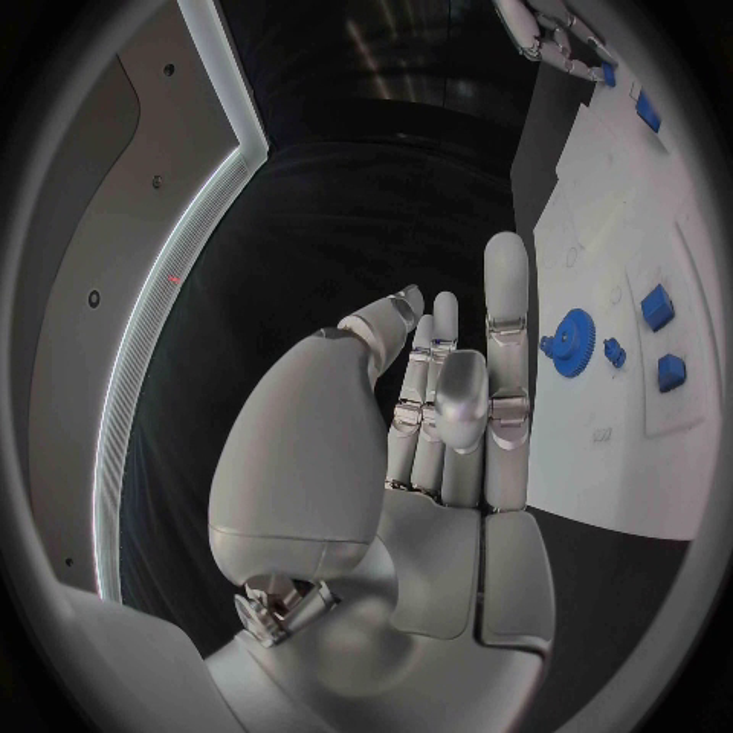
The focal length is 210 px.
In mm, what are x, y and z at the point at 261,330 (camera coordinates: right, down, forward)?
(-397, -110, 706)

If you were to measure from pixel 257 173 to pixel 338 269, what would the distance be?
4.014ft

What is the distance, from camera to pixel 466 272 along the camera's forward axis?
58.0cm

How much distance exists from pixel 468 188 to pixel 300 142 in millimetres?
1172

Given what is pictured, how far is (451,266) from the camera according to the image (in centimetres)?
59.7

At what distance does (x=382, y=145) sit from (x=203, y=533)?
163.7cm

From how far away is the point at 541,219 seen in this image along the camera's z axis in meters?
0.269

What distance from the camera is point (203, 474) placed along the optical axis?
2.011 feet

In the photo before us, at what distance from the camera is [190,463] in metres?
0.638

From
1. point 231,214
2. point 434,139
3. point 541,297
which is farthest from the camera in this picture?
point 231,214

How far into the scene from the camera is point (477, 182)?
66.9 centimetres

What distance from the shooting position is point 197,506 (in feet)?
1.918

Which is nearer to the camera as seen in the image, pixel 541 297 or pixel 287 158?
pixel 541 297

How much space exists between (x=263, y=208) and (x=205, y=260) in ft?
1.483

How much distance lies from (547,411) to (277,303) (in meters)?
0.805

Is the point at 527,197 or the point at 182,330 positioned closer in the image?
the point at 527,197

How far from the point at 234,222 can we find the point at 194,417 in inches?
37.23

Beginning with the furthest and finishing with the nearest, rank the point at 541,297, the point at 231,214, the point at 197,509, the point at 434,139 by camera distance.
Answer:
the point at 231,214 > the point at 434,139 > the point at 197,509 > the point at 541,297

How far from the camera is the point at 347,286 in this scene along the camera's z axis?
66.6 cm

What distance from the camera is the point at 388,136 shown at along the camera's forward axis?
840 millimetres

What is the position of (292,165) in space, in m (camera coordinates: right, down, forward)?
(-0.487, -1.019, 1.026)

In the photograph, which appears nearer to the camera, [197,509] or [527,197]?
[527,197]

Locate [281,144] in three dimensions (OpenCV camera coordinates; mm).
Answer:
(-645, -1314, 1112)
